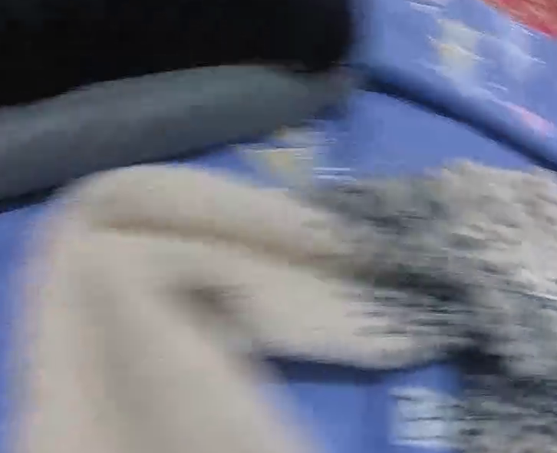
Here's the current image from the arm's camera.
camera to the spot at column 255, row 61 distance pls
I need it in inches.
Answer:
The camera is 13.8 inches from the spot at column 255, row 61.
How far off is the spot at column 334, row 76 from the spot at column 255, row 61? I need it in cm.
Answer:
Just about 8.8 centimeters.
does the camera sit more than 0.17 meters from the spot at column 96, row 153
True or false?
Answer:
True.
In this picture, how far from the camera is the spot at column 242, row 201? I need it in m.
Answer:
Its depth is about 0.246 meters.
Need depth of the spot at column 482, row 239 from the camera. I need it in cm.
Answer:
Estimated at 32.0 centimeters.
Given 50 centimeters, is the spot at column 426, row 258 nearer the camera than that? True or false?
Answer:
True.
